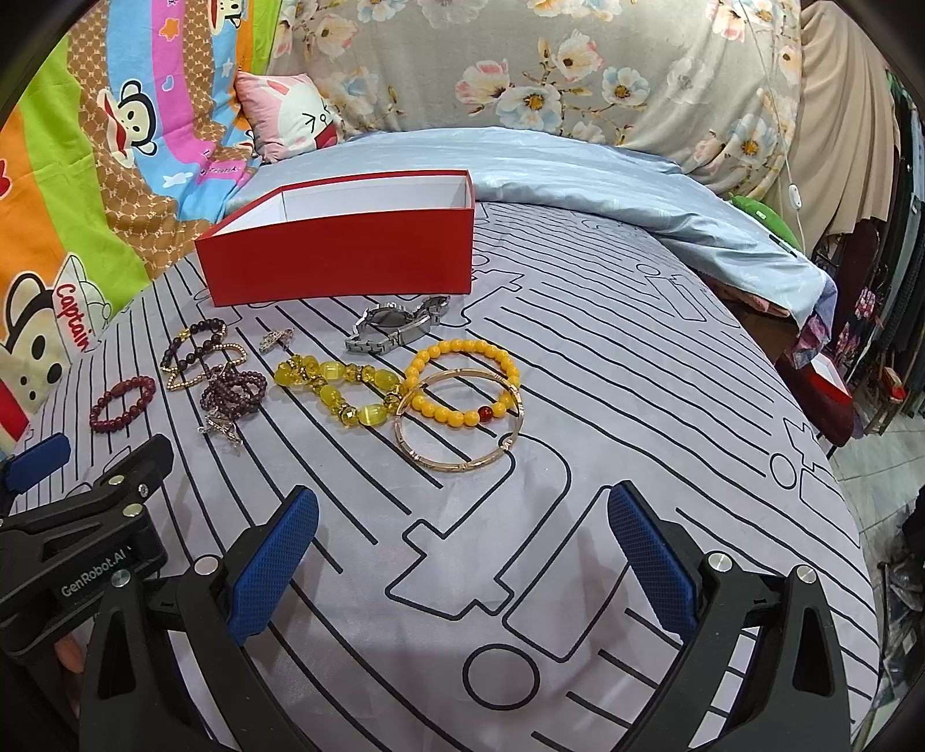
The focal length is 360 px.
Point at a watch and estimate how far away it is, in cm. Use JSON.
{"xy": [396, 324], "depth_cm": 23.2}
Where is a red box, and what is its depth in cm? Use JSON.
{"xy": [380, 233], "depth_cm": 22.5}
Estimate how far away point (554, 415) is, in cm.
17.9
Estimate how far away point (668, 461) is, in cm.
15.5
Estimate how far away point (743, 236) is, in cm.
44.4
